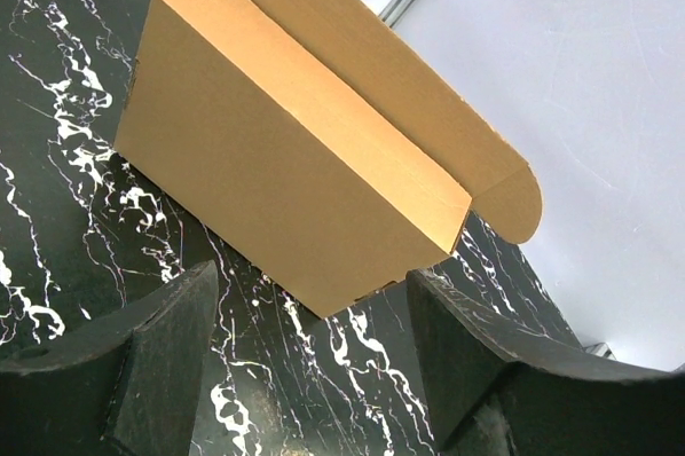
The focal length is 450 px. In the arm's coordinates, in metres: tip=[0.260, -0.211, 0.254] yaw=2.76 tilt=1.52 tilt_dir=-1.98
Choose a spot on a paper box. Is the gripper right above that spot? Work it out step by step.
Paper box: at (273, 157)
Where the gripper would land: (132, 419)
Error right in the picture: about 0.025 m
Error up in the picture: about 0.155 m
Picture right, in the arm's axes = (cos(yaw), sin(yaw)) = (cos(2.76), sin(2.76)) = (-0.928, 0.372)
Picture up, in the arm's axes = (-sin(yaw), cos(yaw)) = (-0.372, -0.928)
Move = error right * picture right + error up * picture up = 0.025 * (-0.928, 0.372) + 0.155 * (-0.372, -0.928) = (-0.081, -0.135) m
New position = tip + move = (0.260, -0.211) + (-0.081, -0.135) = (0.179, -0.346) m
Distance to move = sqrt((-0.081)^2 + (-0.135)^2) = 0.157 m
Lined up (within 0.02 m)? 0.157 >= 0.02, so no
